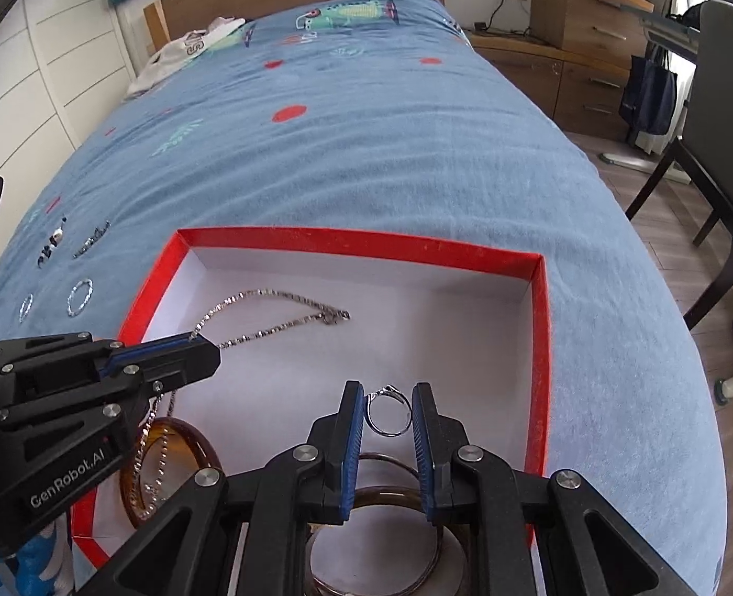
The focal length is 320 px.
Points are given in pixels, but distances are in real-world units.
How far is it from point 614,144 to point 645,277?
162.2 centimetres

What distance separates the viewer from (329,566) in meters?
0.101

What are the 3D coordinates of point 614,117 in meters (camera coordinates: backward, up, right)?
(-1.045, 0.911, 1.193)

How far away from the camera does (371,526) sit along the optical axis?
0.109 metres

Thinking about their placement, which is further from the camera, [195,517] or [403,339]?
[403,339]

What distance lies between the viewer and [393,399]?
5.46 inches

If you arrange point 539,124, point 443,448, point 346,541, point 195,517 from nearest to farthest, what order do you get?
point 195,517 → point 443,448 → point 346,541 → point 539,124

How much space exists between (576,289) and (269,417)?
0.178 m

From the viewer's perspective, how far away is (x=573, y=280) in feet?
0.521

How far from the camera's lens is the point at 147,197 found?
28.8 cm

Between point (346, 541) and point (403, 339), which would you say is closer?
point (346, 541)

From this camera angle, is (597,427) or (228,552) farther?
(597,427)

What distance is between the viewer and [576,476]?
0.193ft

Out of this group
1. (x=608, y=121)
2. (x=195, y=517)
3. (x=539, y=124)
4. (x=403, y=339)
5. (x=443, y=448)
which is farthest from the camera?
(x=608, y=121)

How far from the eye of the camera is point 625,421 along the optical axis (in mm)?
110

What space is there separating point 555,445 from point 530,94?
1.533 meters

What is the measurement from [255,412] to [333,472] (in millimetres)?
88

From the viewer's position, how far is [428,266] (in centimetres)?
14.6

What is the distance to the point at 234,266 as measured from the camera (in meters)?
0.190

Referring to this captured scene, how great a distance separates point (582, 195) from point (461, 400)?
20.1 centimetres

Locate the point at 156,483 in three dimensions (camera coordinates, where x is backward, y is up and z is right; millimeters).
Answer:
(-128, -99, -118)

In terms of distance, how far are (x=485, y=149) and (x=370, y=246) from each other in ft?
0.561

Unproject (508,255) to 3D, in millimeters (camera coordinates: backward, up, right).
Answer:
(-124, 18, 58)
